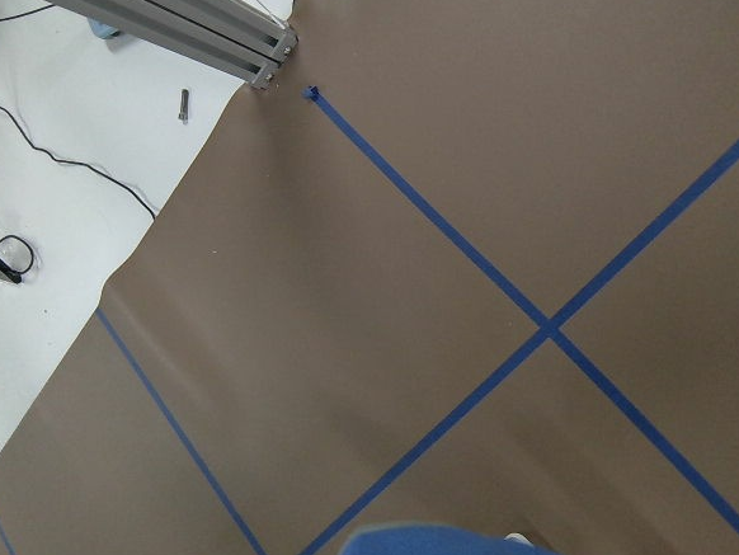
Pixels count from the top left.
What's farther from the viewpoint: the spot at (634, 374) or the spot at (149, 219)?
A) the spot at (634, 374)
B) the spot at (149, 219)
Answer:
B) the spot at (149, 219)
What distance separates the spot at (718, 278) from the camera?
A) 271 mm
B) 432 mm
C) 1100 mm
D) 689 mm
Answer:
B) 432 mm
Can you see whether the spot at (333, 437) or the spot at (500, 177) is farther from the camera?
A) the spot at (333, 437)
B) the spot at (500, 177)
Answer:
A) the spot at (333, 437)
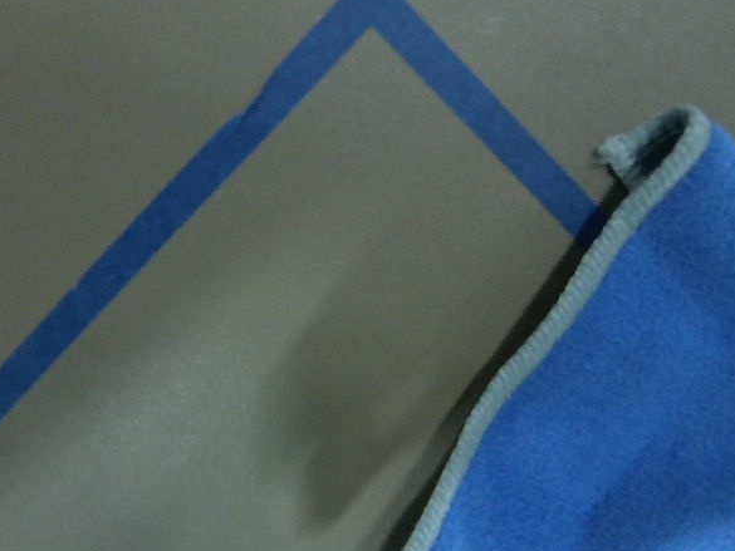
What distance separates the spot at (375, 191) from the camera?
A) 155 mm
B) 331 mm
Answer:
A) 155 mm
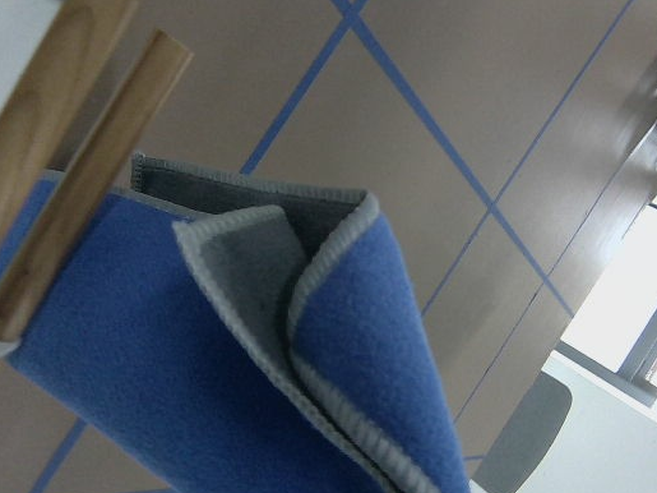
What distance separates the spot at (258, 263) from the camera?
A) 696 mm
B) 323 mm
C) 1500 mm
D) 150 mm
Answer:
D) 150 mm
